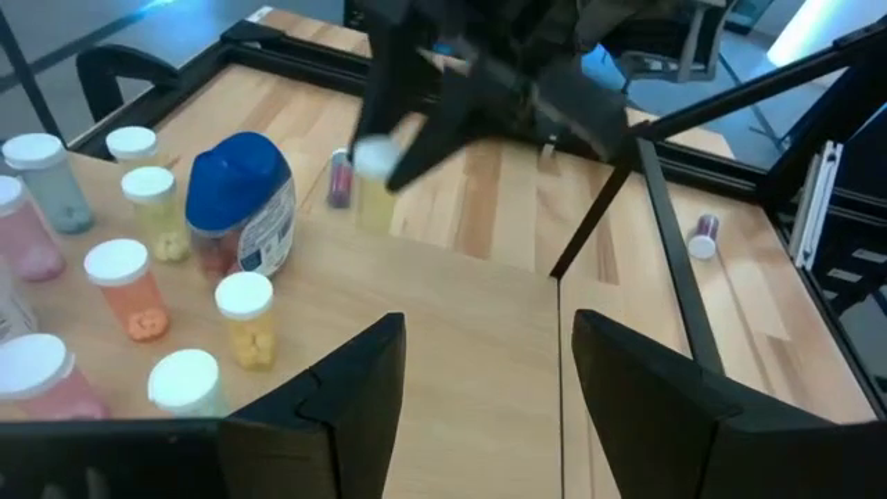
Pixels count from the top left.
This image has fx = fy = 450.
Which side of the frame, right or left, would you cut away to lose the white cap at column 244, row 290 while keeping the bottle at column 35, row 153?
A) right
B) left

A) right

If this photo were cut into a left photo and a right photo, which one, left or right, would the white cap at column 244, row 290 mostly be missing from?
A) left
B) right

B) right

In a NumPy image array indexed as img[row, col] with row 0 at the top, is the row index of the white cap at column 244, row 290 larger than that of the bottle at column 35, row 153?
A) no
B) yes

B) yes

